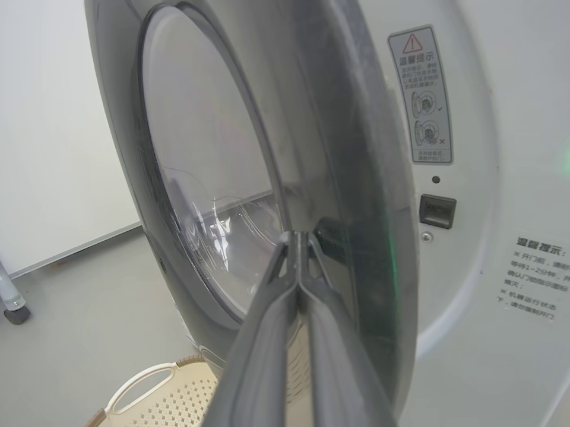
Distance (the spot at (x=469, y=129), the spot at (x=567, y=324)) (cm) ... 10.9
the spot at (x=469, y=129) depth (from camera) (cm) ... 14.7
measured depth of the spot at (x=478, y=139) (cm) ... 14.5
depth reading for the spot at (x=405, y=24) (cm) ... 15.0
